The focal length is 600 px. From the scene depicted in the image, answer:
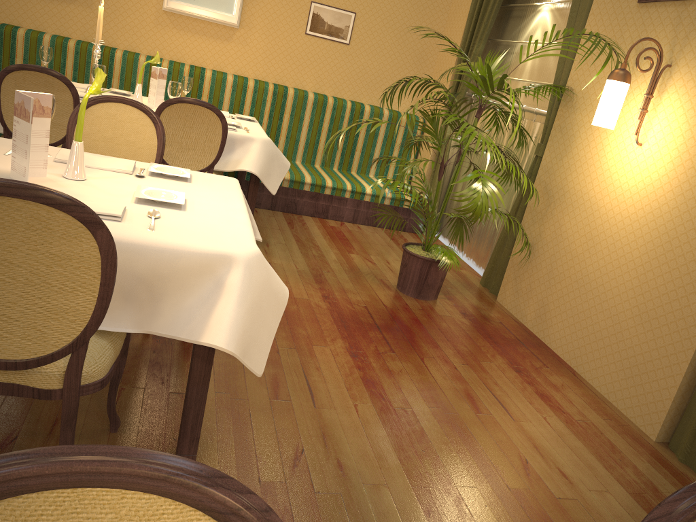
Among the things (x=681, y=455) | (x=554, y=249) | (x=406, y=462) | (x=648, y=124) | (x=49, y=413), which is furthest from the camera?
(x=554, y=249)

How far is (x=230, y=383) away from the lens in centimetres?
249

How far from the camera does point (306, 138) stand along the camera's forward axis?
5799 mm

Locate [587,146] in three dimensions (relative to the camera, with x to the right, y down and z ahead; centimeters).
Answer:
(143, -68, 360)

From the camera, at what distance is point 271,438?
220 cm

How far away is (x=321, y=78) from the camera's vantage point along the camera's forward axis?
19.1 ft

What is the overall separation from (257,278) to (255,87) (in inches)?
164

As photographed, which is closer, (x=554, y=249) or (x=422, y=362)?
(x=422, y=362)

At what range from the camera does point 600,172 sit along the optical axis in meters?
3.46

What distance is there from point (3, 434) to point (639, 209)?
300 cm

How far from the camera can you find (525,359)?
3.42m

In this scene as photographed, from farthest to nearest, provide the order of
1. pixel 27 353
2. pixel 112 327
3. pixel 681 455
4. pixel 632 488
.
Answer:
pixel 681 455 > pixel 632 488 > pixel 112 327 > pixel 27 353

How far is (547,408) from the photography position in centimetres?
292

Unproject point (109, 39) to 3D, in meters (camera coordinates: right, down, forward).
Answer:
(-2.09, -1.94, 5.28)

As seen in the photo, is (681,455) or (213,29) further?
(213,29)

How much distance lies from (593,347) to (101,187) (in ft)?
8.66

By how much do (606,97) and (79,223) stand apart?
2.65 metres

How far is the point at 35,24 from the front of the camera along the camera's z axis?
16.8 feet

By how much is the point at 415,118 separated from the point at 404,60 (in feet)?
1.89

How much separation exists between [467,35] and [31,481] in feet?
18.1

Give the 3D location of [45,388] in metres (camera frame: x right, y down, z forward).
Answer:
(-0.74, 0.31, 1.48)

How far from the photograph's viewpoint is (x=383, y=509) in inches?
77.7

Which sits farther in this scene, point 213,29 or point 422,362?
point 213,29
